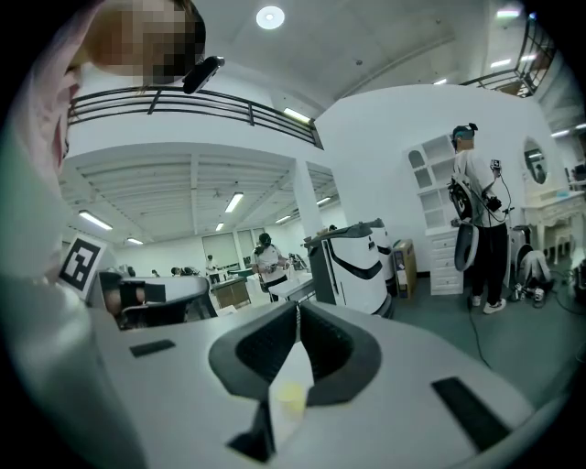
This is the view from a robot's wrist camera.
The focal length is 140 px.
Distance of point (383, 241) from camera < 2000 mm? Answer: yes
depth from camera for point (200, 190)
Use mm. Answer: 2469 mm
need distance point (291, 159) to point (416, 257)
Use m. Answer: 2.466 m
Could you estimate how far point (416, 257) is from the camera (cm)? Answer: 167.8 cm
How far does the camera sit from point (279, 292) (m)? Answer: 1.612 m
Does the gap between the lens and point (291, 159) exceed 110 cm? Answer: yes
